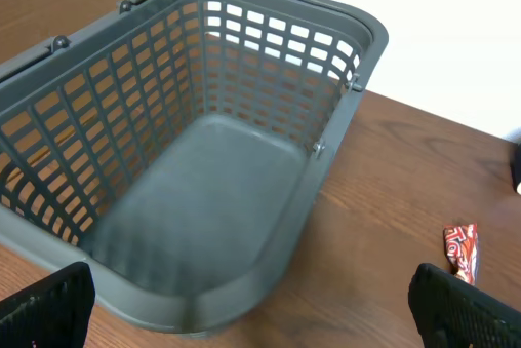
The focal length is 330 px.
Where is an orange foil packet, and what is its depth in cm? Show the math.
Pixel: (459, 234)
Endpoints: (446, 255), (477, 254)
Apparent size = √((477 - 446)² + (255 - 254)²) = 31 px
True size ≈ 4.3 cm
Depth = focal length × true size / apparent size = 330 × 4.3 / 31 = 45.8 cm
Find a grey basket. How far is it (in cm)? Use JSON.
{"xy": [131, 151], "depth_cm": 50.6}
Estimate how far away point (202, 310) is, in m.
0.178
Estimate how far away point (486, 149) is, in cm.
66.9
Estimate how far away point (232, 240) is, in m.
0.487
